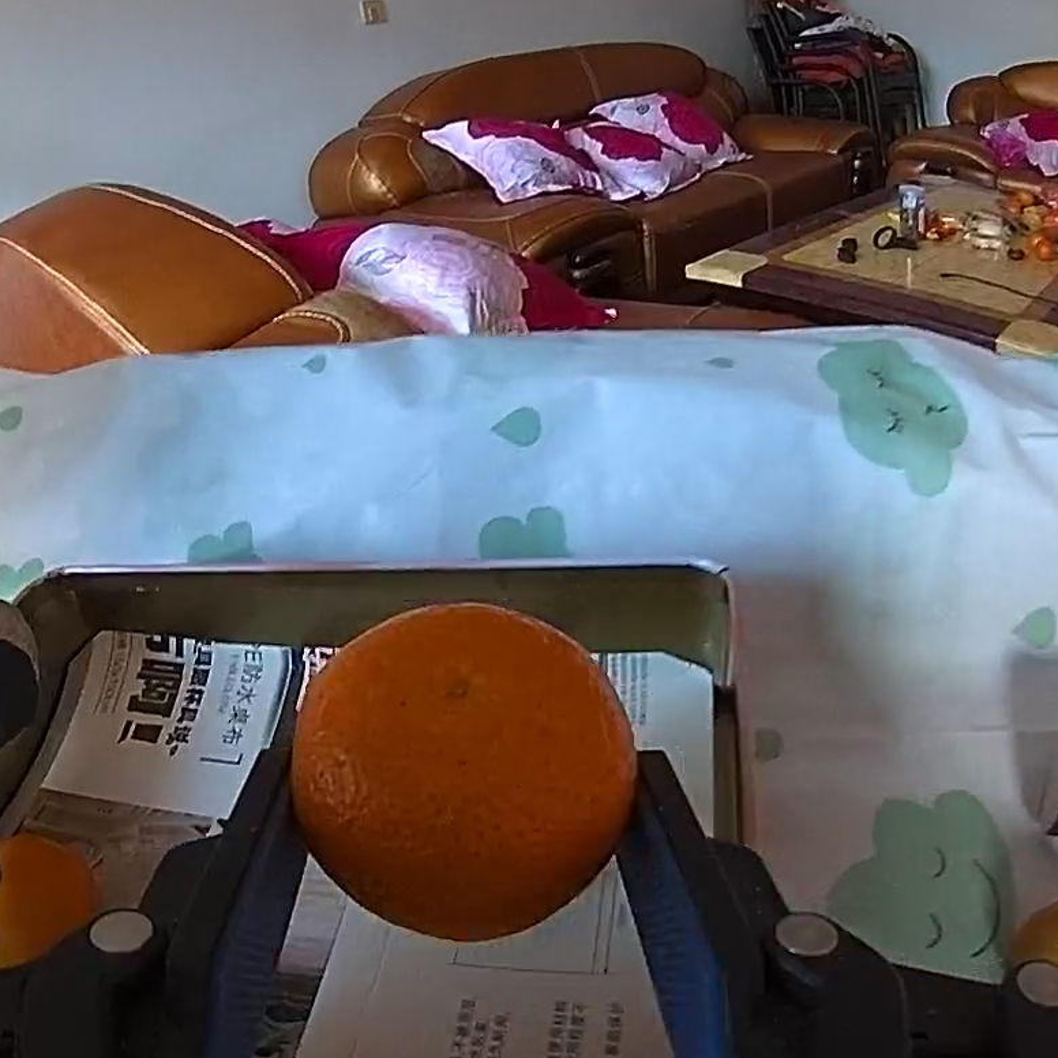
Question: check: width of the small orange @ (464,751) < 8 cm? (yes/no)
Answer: yes

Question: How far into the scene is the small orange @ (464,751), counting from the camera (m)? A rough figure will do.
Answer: 0.10 m

